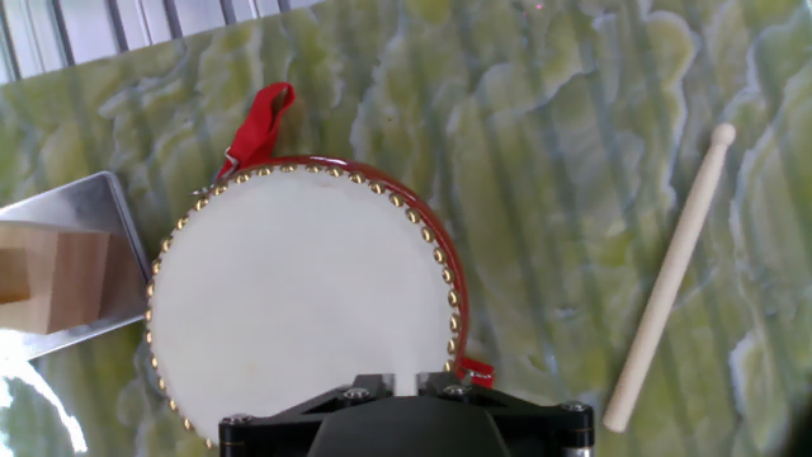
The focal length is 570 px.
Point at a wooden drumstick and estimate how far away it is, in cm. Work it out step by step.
Position in the image: (700, 196)
Edges: (612, 430), (728, 123)
Span in the image = sqrt((728 - 612)**2 + (430 - 123)**2) = 328 px
True span ~ 22.7 cm
Depth = focal length * true span / span in the image = 570 * 22.7 / 328 = 39.4 cm
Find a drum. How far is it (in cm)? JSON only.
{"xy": [306, 290], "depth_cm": 29.6}
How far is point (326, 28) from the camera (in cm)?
40.9
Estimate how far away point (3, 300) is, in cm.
31.7
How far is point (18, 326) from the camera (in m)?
0.333
